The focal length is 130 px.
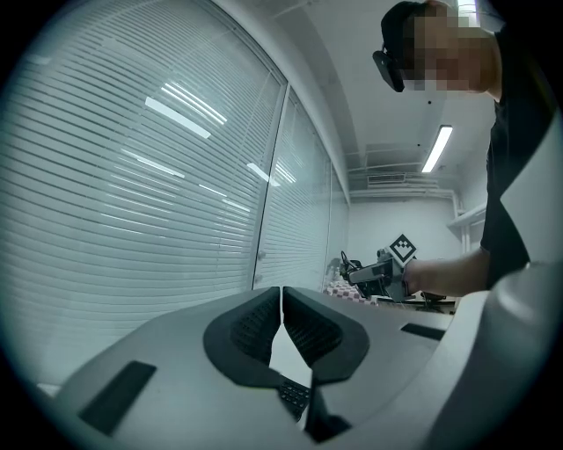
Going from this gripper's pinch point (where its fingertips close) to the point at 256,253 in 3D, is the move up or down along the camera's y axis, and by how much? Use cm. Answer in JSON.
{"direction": "down", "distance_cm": 7.6}

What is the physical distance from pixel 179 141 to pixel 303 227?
2.940ft

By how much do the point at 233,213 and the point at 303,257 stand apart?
0.721m

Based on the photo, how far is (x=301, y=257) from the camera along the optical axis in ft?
3.260

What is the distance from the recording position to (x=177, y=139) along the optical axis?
0.968ft

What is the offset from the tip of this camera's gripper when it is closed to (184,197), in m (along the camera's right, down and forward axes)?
(-0.298, -0.134, 0.225)

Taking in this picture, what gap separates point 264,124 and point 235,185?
1.368 feet

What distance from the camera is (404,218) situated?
3.282m

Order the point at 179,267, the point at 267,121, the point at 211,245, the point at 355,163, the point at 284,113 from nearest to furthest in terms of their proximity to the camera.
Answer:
the point at 179,267 → the point at 211,245 → the point at 267,121 → the point at 284,113 → the point at 355,163

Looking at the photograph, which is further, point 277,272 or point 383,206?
point 383,206

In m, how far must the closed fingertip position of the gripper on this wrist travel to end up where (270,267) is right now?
0.593

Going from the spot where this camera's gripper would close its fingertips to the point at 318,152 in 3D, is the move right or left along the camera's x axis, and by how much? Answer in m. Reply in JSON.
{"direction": "right", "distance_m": 0.394}

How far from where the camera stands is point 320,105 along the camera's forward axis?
5.020 ft

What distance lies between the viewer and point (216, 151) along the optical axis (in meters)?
0.415

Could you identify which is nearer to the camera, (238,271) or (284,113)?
(238,271)

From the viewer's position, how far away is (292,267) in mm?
877

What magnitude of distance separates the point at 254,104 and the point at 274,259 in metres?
0.843

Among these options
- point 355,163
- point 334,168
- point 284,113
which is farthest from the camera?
point 355,163

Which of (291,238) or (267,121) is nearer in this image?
(267,121)

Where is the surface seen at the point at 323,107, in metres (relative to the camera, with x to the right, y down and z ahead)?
(0.642, -1.863, 1.656)

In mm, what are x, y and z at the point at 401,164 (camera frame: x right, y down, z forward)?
(3241, -1635, 2720)

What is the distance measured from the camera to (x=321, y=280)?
1504mm

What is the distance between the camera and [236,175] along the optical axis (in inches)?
19.40

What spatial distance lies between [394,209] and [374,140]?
7.524 feet

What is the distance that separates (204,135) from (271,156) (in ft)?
1.213

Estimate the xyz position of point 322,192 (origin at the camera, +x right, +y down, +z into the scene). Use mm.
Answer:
(450, -370, 1452)

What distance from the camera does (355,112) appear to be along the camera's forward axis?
190.7 centimetres
